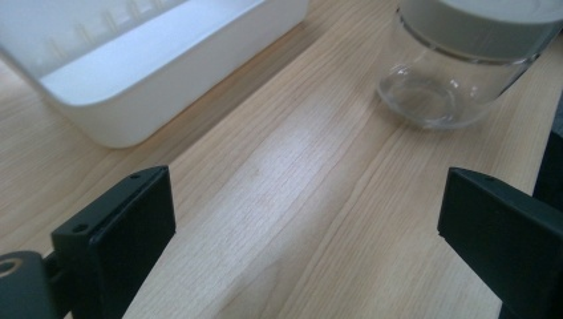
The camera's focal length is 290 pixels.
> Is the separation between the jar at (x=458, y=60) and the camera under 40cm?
yes
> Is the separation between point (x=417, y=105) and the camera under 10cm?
no
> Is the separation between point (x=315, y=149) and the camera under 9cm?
no
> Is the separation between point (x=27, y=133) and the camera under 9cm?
no
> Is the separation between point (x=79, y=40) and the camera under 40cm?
yes
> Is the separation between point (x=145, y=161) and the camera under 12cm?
no
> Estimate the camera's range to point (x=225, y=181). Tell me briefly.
Roughly 17.9cm from the viewpoint.
